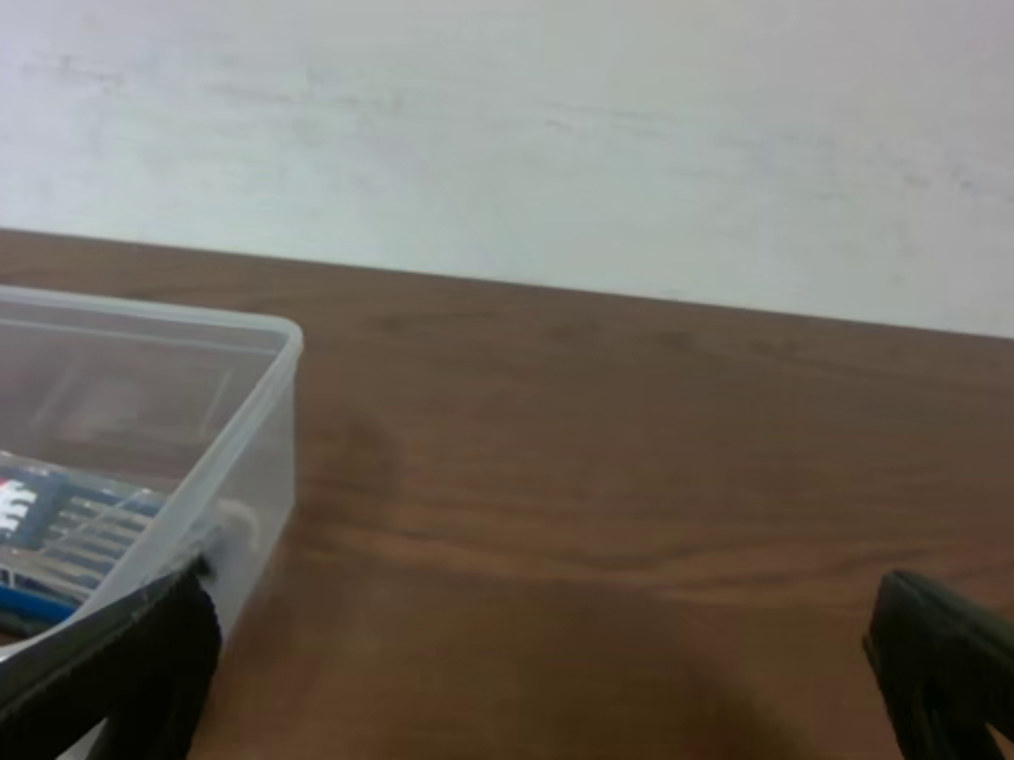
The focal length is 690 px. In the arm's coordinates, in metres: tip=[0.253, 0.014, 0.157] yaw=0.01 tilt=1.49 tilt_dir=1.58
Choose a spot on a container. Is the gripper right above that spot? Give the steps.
Container: at (127, 391)
Spot straight below the gripper: below the image
Error right in the image: about -0.198 m
Error up in the image: about 0.221 m
Image right, in the arm's axes = (cos(yaw), sin(yaw)) = (cos(0.01), sin(0.01)) = (1.000, 0.010)
Image up, in the arm's axes = (-sin(yaw), cos(yaw)) = (-0.010, 1.000)
Move = error right * image right + error up * image up = -0.198 * (1.000, 0.010) + 0.221 * (-0.010, 1.000) = (-0.200, 0.219) m
Goal = tip + move = (0.253, 0.014) + (-0.200, 0.219) = (0.053, 0.233) m
Length of the move = sqrt((-0.200)^2 + 0.219^2) = 0.297 m
Lined up (within 0.02 m)? 0.297 >= 0.02, so no
